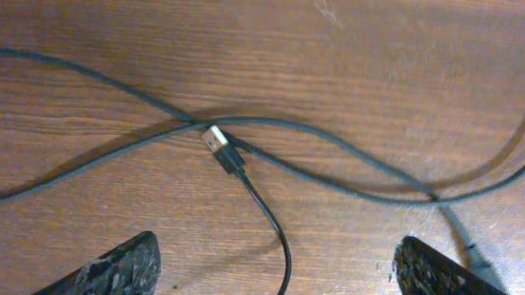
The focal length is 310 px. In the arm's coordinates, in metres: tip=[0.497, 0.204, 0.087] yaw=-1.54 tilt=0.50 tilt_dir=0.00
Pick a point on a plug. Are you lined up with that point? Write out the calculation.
Plug: pixel (225, 154)
Where the gripper would land: (280, 203)
Gap right in the picture ~ -0.033 m
Gap up in the picture ~ 0.030 m
Picture right, in the arm's axes = (cos(yaw), sin(yaw)) = (cos(-1.54), sin(-1.54)) = (0.031, -1.000)
Picture up, in the arm's axes = (-sin(yaw), cos(yaw)) = (1.000, 0.031)
Move = gap right * picture right + gap up * picture up = -0.033 * (0.031, -1.000) + 0.030 * (1.000, 0.031) = (0.029, 0.034) m
Goal = tip + move = (0.497, 0.204) + (0.029, 0.034) = (0.526, 0.238) m
Distance to move = sqrt(0.029**2 + 0.034**2) = 0.045 m
Lined up (within 0.02 m)? 0.045 >= 0.02, so no
